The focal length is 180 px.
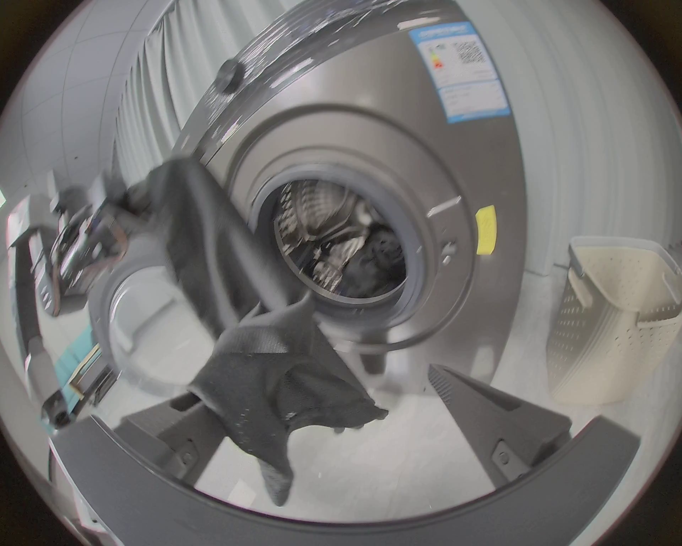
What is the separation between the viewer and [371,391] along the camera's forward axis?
1.742ft

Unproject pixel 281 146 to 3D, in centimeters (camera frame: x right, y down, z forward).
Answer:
(-8.3, -17.6, 22.1)

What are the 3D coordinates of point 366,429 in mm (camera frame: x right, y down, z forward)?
(74, 451, 424)

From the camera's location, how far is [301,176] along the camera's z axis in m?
0.234

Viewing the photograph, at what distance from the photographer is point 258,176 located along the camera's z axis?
0.871 ft

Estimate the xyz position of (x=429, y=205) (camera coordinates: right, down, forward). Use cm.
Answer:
(10.4, -7.9, 19.8)

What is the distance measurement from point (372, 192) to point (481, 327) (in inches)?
10.70

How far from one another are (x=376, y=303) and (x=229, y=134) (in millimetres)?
418

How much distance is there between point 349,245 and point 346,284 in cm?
16.5

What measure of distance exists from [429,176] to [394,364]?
1.298ft

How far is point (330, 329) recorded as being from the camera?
1.398 feet

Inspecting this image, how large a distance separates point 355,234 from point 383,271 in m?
0.198

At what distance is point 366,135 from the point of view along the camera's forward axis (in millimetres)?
177

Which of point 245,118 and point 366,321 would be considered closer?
point 245,118

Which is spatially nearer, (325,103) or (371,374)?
(325,103)

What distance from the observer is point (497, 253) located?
18.4 cm

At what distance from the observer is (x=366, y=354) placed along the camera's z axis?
16.73 inches

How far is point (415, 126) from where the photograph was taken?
15.0 centimetres

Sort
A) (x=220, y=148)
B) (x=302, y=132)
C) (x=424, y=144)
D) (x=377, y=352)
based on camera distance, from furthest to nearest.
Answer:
(x=377, y=352), (x=220, y=148), (x=302, y=132), (x=424, y=144)

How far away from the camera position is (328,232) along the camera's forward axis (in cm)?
61.5

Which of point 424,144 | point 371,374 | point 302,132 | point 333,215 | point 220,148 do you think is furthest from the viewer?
point 333,215

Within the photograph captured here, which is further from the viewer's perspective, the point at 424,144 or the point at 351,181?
the point at 351,181

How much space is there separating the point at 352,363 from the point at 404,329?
22.2 centimetres
